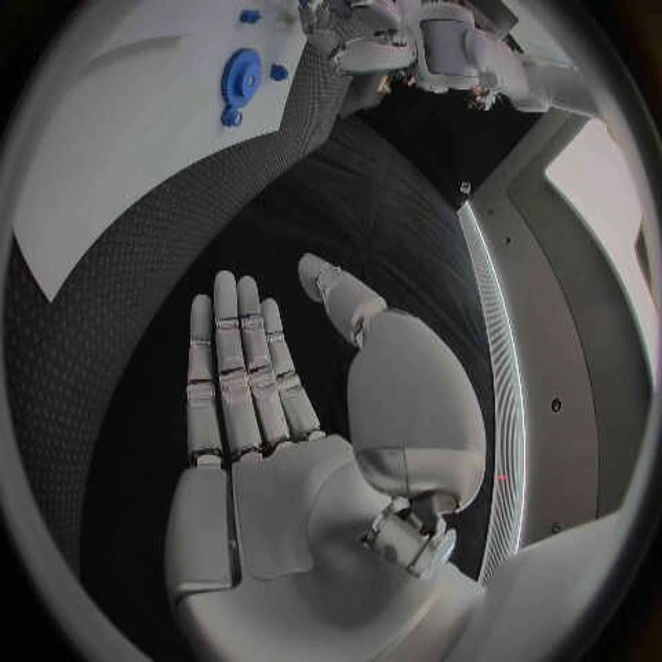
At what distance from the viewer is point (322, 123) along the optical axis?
0.465 metres

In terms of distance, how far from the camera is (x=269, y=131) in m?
0.252

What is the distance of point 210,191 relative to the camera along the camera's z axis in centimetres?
20.5

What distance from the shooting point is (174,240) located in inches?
7.13

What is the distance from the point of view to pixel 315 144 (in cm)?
53.2

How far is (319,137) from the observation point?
525mm

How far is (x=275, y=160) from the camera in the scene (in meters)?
0.348

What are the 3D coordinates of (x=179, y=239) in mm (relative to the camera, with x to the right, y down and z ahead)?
(-194, -98, 191)

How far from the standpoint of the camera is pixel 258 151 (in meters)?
0.263

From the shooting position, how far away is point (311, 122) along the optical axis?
38.8 cm

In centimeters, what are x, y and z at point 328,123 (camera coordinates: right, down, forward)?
(1.1, -61.0, 52.2)
